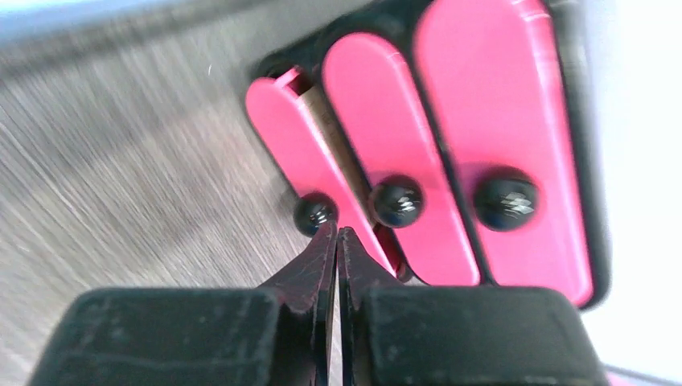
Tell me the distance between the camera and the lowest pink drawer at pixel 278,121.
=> The lowest pink drawer at pixel 278,121 sits about 21.1 cm away.
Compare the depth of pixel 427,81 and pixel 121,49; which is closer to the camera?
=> It's pixel 427,81.
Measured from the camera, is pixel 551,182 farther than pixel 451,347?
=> Yes
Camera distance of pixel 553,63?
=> About 12.1 cm.
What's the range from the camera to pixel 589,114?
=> Estimated at 13.2 cm.
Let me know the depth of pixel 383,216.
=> Maybe 19.0 cm.
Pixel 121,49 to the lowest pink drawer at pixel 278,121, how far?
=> About 8.9 cm, straight-line.
